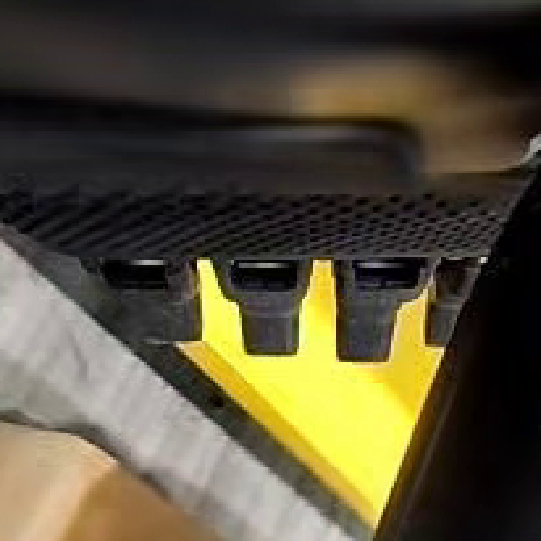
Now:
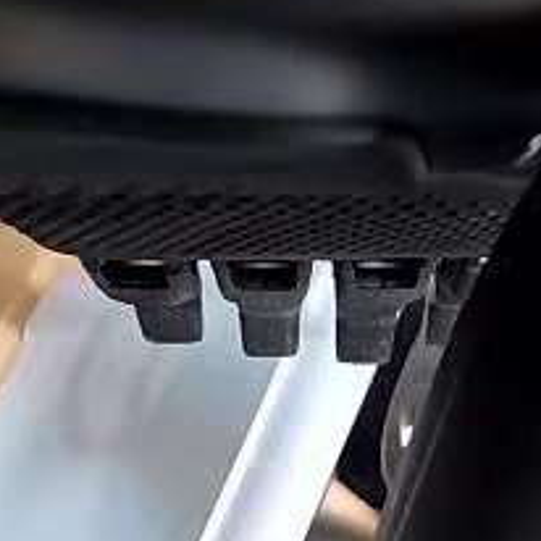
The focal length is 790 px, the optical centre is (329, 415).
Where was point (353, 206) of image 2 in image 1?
on the gripper
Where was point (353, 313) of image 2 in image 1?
on the gripper
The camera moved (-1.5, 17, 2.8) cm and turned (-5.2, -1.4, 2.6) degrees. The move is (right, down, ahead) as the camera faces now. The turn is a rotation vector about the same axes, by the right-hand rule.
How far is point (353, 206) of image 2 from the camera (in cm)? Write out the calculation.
In image 1: it moves with the camera, so can't triangulate
Depth by eye ≈ 8.2 cm
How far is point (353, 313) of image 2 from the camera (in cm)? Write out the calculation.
In image 1: it moves with the camera, so can't triangulate
Depth by eye ≈ 16.7 cm
